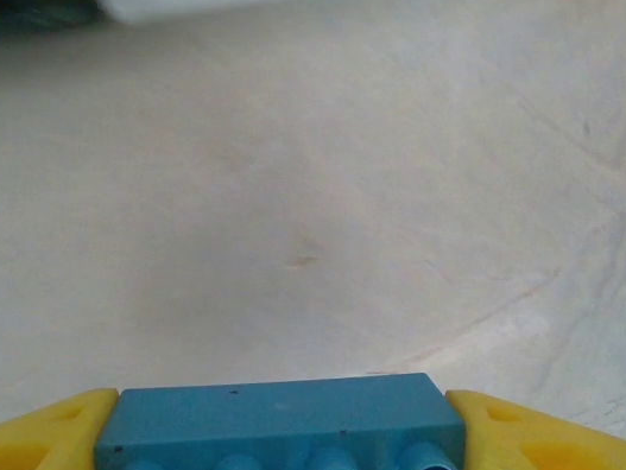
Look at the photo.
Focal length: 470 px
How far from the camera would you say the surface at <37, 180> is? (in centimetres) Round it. Around 12cm.
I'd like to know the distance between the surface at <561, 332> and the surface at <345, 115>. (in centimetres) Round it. Around 10cm.
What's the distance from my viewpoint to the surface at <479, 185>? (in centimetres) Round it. Around 14cm.
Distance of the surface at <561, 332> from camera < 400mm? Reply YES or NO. YES.
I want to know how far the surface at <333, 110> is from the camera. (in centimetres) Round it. Around 13cm.
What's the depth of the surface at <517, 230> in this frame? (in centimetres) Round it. Around 15cm.
